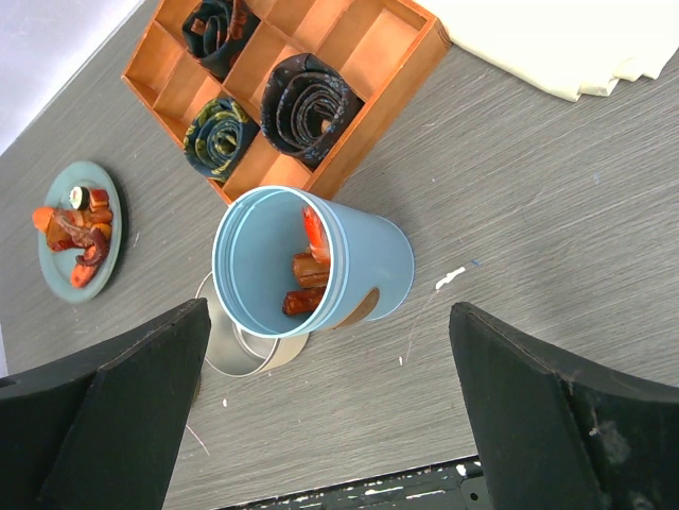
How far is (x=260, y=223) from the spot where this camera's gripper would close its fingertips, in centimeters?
19.3

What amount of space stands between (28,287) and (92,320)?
8.18 inches

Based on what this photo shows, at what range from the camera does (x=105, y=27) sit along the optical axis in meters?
0.656

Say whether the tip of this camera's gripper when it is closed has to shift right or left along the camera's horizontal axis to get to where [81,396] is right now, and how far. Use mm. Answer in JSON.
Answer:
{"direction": "left", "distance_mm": 45}

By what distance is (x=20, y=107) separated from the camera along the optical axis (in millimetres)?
749

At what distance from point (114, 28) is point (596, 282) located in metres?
0.748

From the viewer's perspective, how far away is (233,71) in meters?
0.455

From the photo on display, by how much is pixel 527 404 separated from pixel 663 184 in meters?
0.307

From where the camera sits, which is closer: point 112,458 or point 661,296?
point 112,458

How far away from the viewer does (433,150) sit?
1.275 ft

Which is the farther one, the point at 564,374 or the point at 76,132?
the point at 76,132

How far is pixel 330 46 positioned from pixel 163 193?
0.306 m

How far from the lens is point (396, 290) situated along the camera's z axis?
0.364 m

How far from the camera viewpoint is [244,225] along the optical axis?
31.8 centimetres

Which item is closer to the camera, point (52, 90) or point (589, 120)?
point (589, 120)

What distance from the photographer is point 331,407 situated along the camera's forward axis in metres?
0.430

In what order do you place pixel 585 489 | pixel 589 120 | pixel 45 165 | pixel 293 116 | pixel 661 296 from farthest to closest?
1. pixel 45 165
2. pixel 293 116
3. pixel 589 120
4. pixel 661 296
5. pixel 585 489

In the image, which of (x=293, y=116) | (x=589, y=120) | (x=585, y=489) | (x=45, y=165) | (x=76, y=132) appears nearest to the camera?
(x=585, y=489)

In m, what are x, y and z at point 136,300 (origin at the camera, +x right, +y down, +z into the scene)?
(-0.281, 0.057, 0.591)

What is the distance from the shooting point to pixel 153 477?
0.106 metres

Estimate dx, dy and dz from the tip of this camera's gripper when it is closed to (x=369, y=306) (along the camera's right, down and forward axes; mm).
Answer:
(30, 19, 178)

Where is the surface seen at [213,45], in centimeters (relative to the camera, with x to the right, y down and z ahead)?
(-13.5, -24.1, 46.4)

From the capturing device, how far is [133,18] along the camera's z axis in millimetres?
623

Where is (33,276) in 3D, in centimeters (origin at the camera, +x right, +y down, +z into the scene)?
(-53.4, 3.0, 73.3)

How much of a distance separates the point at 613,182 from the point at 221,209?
0.408 m

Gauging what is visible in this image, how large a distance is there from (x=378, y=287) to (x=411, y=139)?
161 millimetres

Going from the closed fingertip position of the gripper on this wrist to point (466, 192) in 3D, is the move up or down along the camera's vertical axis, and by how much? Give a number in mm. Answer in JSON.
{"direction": "up", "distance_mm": 78}
